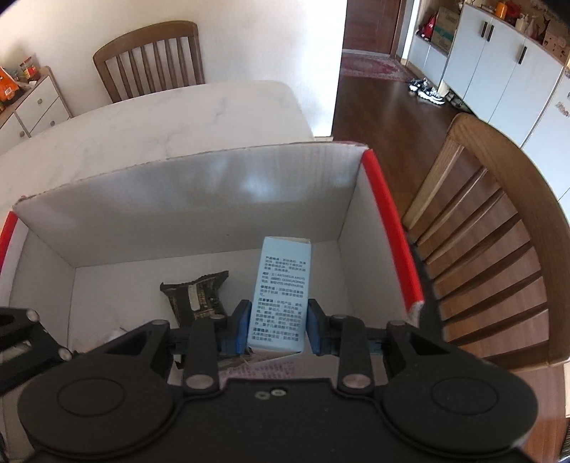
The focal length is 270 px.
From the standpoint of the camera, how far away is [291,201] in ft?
0.600

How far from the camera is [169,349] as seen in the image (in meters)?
0.081

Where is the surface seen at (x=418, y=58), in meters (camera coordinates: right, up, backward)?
(1.348, 1.806, -1.849)

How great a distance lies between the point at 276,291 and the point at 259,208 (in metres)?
0.070

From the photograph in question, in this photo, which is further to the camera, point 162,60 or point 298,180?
point 162,60

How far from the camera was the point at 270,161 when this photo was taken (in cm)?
15.0

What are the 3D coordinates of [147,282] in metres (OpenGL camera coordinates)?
(-0.119, -0.035, -0.217)

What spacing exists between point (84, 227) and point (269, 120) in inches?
10.26

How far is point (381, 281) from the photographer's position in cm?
13.8

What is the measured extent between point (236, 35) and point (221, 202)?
100.5cm

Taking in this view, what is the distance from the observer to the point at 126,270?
22.2 cm

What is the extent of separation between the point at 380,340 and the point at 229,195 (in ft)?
0.421

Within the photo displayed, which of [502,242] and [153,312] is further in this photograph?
[502,242]

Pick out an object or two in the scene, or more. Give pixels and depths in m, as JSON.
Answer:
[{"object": "wooden chair", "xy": [499, 232], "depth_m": 0.360}, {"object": "box", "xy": [177, 206], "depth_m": 0.173}, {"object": "white table", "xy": [160, 120], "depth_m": 0.342}, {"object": "pale blue carton", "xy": [281, 291], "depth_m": 0.138}]

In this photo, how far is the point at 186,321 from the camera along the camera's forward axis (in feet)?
0.562

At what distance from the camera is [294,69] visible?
95.7 centimetres

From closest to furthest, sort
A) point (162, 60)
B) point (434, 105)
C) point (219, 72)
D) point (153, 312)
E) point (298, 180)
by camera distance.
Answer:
point (298, 180)
point (153, 312)
point (162, 60)
point (219, 72)
point (434, 105)

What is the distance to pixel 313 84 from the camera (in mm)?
1030
